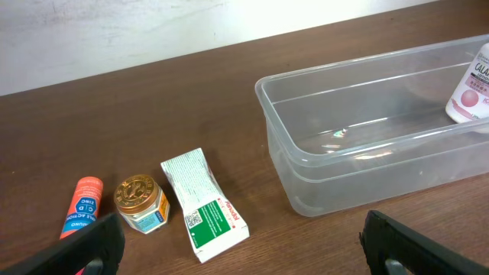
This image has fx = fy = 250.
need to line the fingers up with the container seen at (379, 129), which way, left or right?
Right
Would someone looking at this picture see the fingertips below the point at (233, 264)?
No
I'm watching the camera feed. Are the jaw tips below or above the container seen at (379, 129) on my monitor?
Below
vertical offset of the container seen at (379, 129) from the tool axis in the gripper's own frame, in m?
Down: 0.067 metres
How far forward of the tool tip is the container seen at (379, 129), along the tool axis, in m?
0.240 metres
